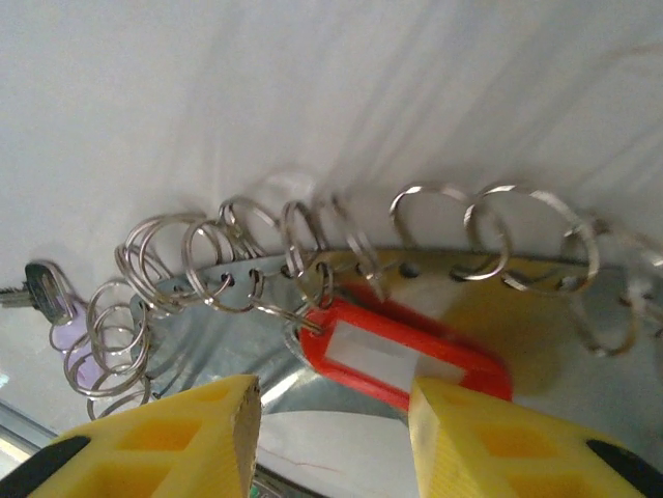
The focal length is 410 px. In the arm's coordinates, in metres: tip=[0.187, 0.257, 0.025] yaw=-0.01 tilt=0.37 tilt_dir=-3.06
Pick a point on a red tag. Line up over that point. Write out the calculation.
Red tag: at (399, 356)
Spot straight below the gripper: (343, 379)
Gap right in the image ~ 0.013 m
Gap up in the image ~ 0.010 m
Image right, in the arm's axes = (cos(yaw), sin(yaw)) = (cos(-0.01), sin(-0.01)) = (1.000, -0.010)
Image up, in the arm's axes = (-sin(yaw), cos(yaw)) = (0.010, 1.000)
Move = gap right * image right + gap up * image up = 0.013 * (1.000, -0.010) + 0.010 * (0.010, 1.000) = (0.013, 0.010) m
New position = tip + move = (0.187, 0.257) + (0.013, 0.010) = (0.200, 0.267) m
Distance to move = sqrt(0.013**2 + 0.010**2) = 0.016 m
Already lined up (within 0.02 m)? 0.016 < 0.02, so yes
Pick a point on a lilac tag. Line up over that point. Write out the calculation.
Lilac tag: at (67, 323)
Spot straight below the gripper: (343, 379)
Gap right in the image ~ -0.115 m
Gap up in the image ~ -0.024 m (measured in the arm's xy plane; from this camera angle, the point appears above the landing spot)
Image right, in the arm's axes = (cos(yaw), sin(yaw)) = (cos(-0.01), sin(-0.01)) = (1.000, -0.010)
Image up, in the arm's axes = (-sin(yaw), cos(yaw)) = (0.010, 1.000)
Move = gap right * image right + gap up * image up = -0.115 * (1.000, -0.010) + (-0.024) * (0.010, 1.000) = (-0.115, -0.023) m
New position = tip + move = (0.187, 0.257) + (-0.115, -0.023) = (0.072, 0.234) m
Distance to move = sqrt((-0.115)**2 + (-0.023)**2) = 0.117 m
Already lined up (within 0.02 m)? 0.117 >= 0.02, so no
